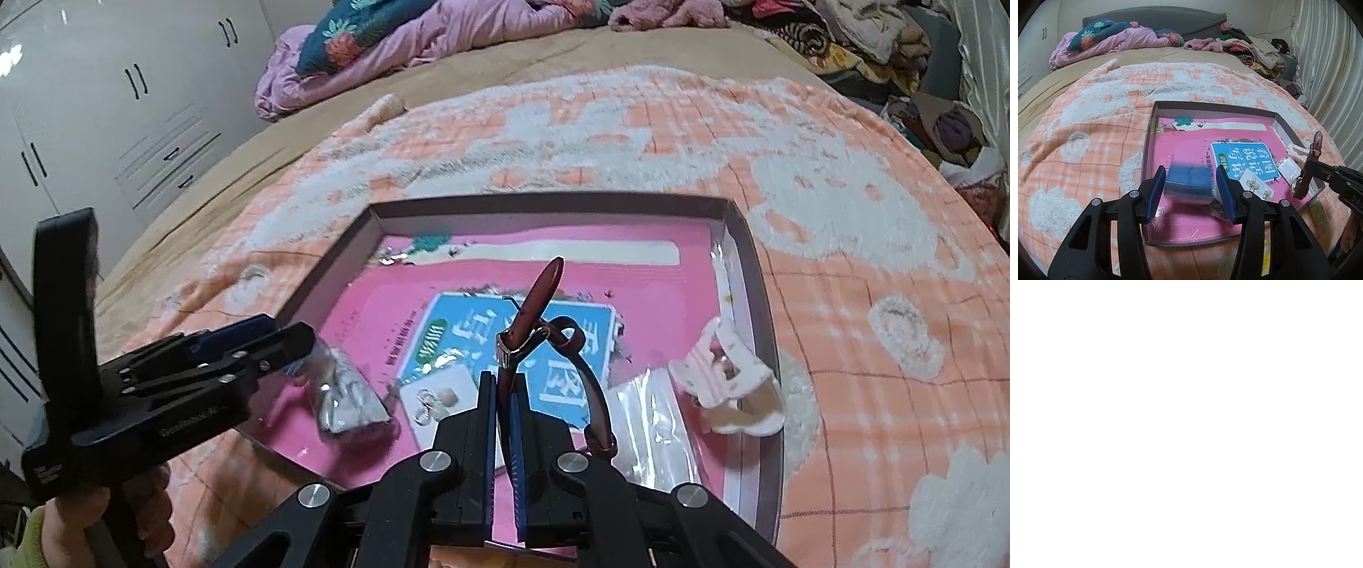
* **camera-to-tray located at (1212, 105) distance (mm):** 265
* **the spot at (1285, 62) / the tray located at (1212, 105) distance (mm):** 1885
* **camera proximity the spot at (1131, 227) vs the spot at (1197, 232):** spot at (1131, 227)
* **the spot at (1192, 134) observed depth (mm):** 239
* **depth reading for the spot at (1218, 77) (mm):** 525
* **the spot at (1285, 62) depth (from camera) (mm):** 1261
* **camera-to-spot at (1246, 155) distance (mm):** 216
